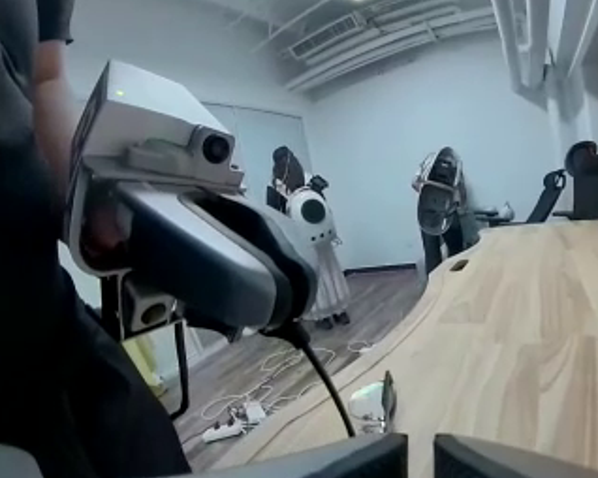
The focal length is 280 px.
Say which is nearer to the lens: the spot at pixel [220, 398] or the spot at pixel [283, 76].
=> The spot at pixel [220, 398].
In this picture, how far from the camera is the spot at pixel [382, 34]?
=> Roughly 3.0 m.
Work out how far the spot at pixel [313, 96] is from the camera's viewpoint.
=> Roughly 4.2 m.
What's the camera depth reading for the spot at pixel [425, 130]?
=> Roughly 3.2 m.
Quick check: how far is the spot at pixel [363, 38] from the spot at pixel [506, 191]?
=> Roughly 2.4 m.
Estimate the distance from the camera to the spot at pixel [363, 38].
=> Roughly 3.1 m.
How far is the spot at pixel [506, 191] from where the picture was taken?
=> Roughly 2.6 m.
